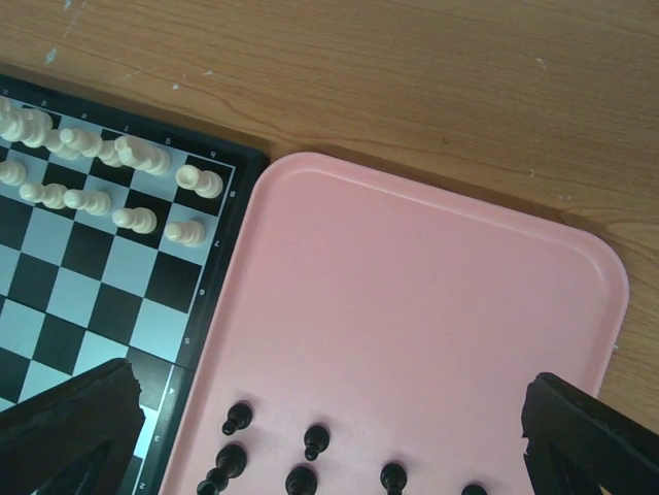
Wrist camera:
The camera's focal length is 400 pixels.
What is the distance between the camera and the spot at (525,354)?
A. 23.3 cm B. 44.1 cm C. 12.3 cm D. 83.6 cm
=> A. 23.3 cm
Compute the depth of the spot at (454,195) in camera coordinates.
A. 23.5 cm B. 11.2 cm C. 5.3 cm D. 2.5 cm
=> A. 23.5 cm
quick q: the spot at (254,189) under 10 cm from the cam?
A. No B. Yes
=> A. No
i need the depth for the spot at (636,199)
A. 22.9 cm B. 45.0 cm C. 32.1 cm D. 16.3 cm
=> A. 22.9 cm
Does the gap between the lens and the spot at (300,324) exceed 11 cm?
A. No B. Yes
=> B. Yes
